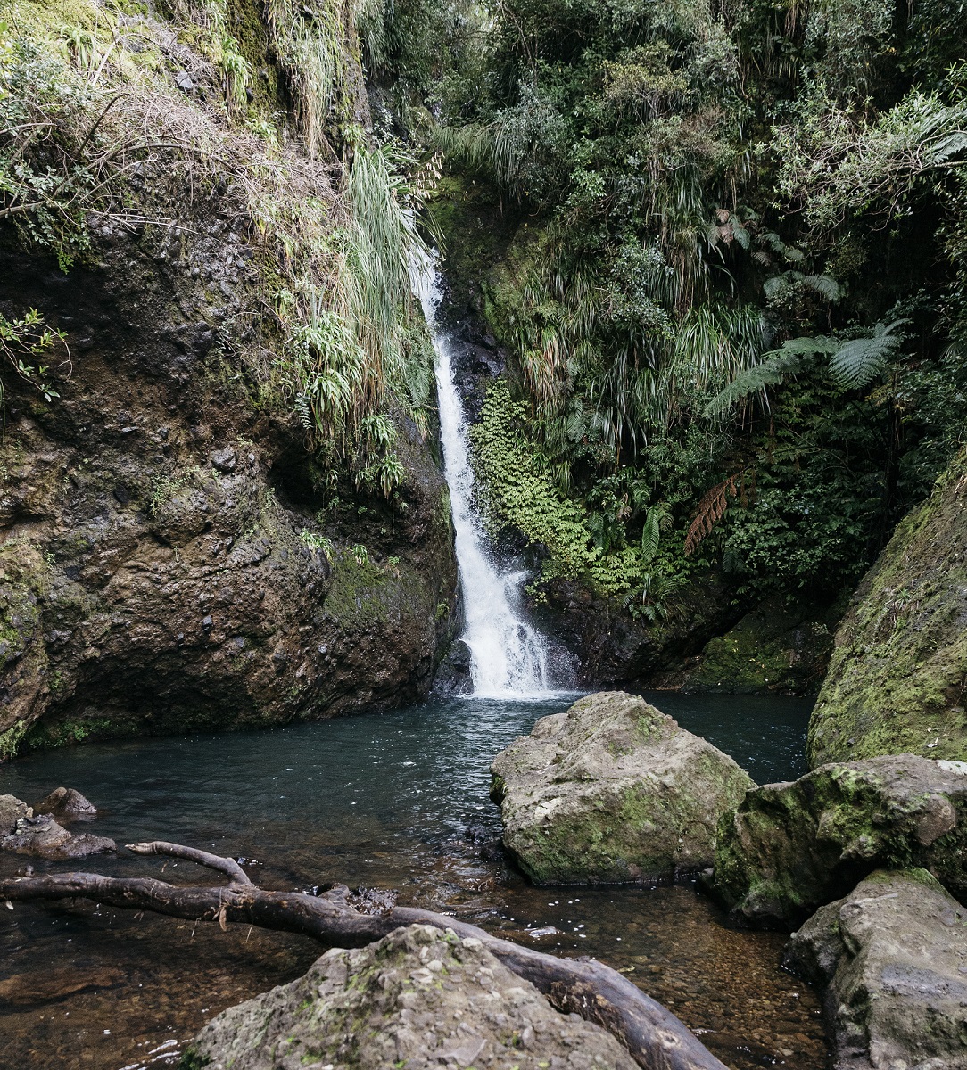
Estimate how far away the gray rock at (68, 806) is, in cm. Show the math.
Opposite edges: (44, 798), (96, 814)
Real size ≈ 33.5 cm
Apparent size = √((96 − 44)² + (814 − 798)²) = 54 px
Focal length ≈ 710 px
Distance from the camera = focal length × real size / apparent size = 710 × 33.5 / 54 = 440.5 cm
